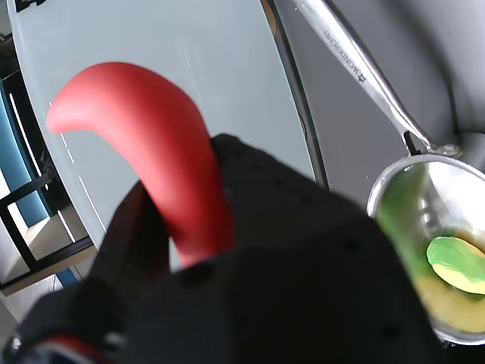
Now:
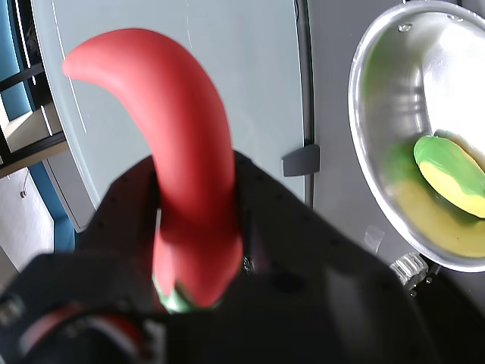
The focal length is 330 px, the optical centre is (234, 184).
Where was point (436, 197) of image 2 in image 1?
[449, 288]
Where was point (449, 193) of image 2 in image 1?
[458, 284]
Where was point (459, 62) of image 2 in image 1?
[459, 171]
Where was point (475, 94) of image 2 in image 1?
[474, 195]
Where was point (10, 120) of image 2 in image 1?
[29, 226]
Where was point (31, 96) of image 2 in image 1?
[46, 203]
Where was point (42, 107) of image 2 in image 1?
[58, 212]
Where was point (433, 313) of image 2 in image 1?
out of view
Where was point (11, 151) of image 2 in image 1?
[36, 259]
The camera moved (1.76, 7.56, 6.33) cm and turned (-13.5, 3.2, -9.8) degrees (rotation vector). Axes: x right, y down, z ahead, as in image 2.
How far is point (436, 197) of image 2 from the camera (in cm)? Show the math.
In image 1: (449, 288)
Lens distortion: too large to triangulate
Depth by eye ≈ 28.6 cm
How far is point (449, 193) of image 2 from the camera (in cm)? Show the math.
In image 1: (458, 284)
Lens distortion: too large to triangulate
Depth by eye ≈ 25.5 cm
